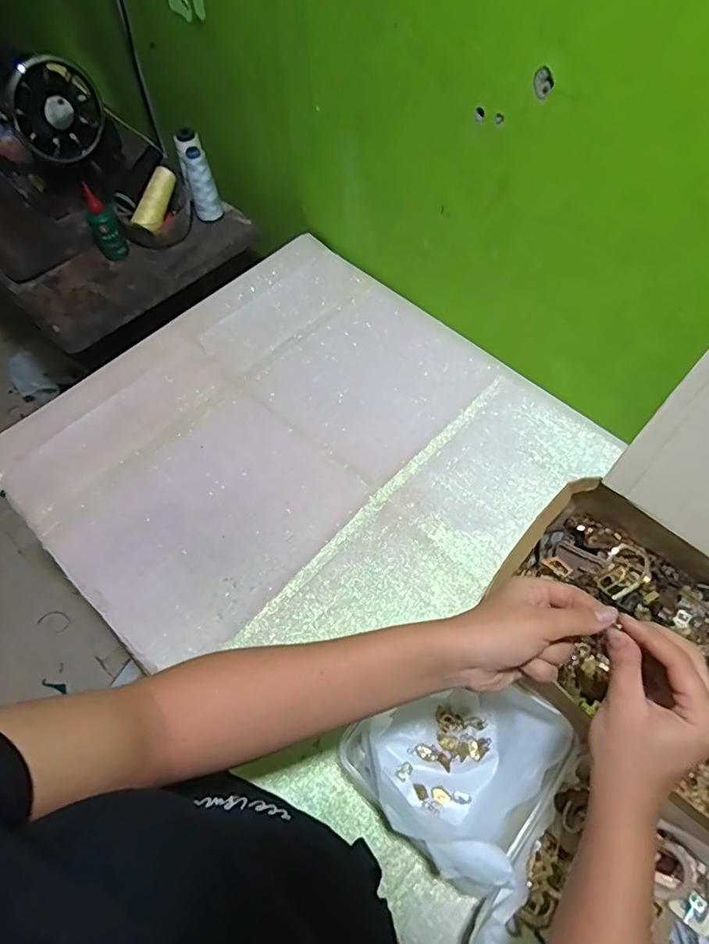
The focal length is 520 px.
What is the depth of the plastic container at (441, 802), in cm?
47.4
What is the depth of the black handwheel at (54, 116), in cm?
77.6
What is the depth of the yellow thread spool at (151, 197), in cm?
85.4
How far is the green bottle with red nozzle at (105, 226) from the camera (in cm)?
82.9
